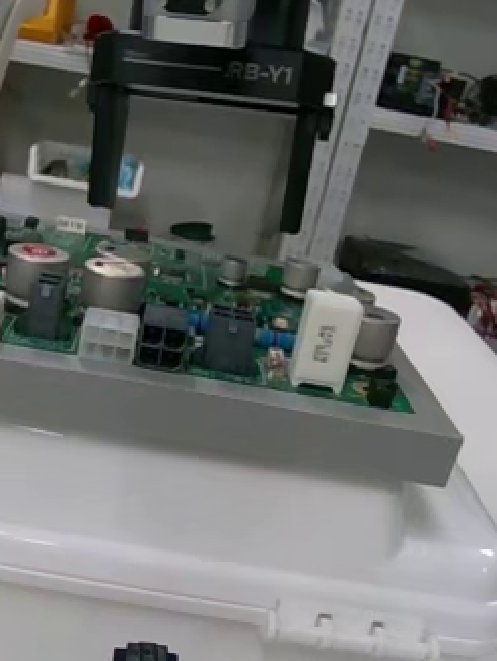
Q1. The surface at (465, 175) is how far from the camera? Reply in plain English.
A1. 119.1 inches, roughly.

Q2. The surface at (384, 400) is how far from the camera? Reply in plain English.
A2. 8.6 inches, roughly.

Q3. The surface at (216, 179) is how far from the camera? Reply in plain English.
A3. 113.4 inches, roughly.

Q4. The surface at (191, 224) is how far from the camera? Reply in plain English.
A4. 115.2 inches, roughly.

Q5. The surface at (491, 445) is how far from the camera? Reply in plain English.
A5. 24.0 inches, roughly.

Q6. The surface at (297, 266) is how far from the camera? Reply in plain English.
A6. 11.8 inches, roughly.

